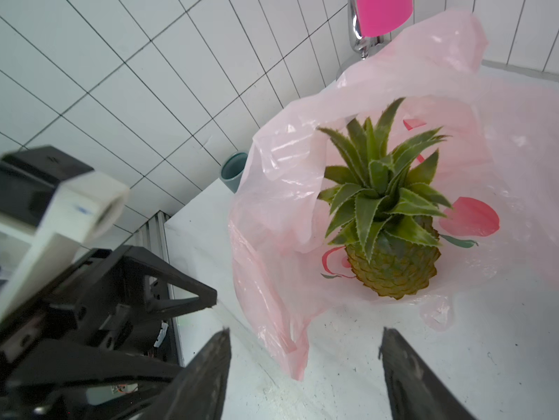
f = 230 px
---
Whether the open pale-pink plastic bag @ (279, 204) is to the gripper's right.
Nope
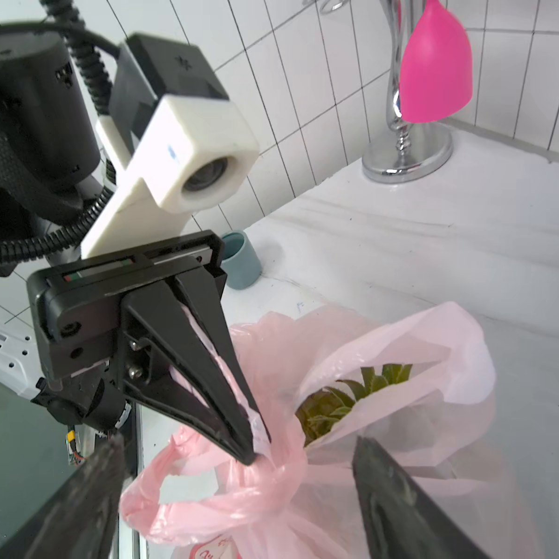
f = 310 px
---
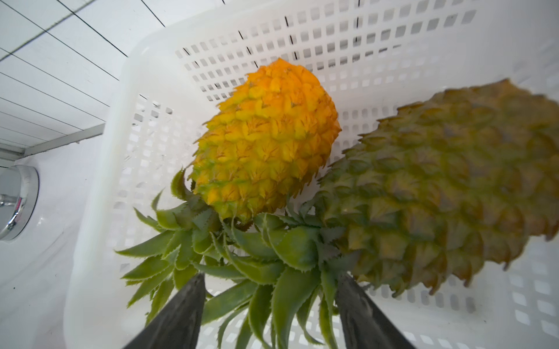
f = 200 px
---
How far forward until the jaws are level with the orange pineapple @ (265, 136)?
Approx. 7.6 centimeters.
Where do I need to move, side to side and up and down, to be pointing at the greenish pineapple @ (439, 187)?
7.6 centimeters right and 4.3 centimeters up should do it.
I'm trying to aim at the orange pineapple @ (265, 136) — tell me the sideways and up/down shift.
Slide 0.5 centimeters left and 4.8 centimeters up.
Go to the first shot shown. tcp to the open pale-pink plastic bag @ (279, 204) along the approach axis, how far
12.3 centimeters in the pointing direction.
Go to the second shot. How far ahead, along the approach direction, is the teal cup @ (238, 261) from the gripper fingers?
41.8 centimeters along the approach axis.
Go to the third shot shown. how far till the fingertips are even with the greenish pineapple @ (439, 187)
1.6 centimeters ahead.
